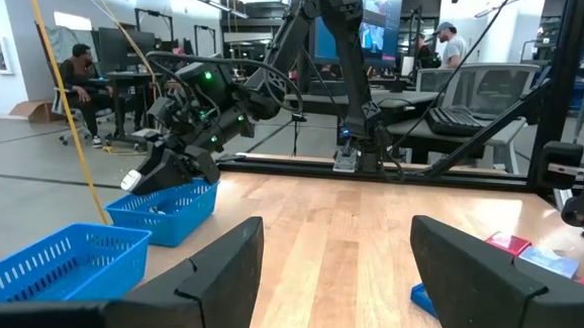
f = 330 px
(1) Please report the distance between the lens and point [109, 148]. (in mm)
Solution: 3714 mm
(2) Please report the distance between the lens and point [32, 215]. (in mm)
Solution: 2367 mm
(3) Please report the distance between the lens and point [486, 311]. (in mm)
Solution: 67 mm
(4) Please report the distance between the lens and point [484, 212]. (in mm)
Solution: 587 mm
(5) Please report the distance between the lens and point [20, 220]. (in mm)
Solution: 2282 mm
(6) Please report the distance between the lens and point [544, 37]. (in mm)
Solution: 3867 mm
